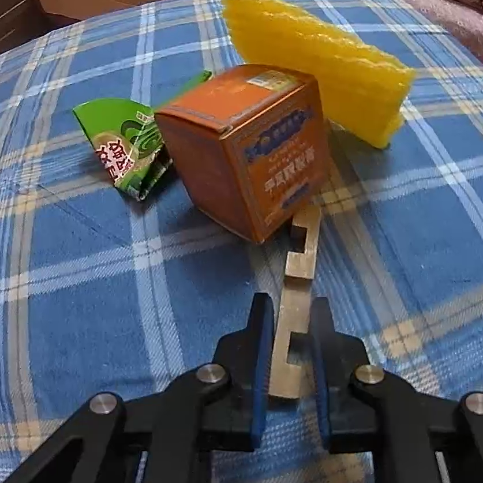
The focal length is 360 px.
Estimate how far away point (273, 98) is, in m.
0.106
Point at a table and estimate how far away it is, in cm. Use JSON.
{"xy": [11, 296], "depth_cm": 11.9}
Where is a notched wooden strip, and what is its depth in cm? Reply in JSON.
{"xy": [298, 290], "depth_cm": 13.1}
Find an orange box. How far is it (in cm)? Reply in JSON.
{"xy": [251, 149], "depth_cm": 10.5}
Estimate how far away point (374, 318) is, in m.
0.130
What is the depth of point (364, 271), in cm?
14.0
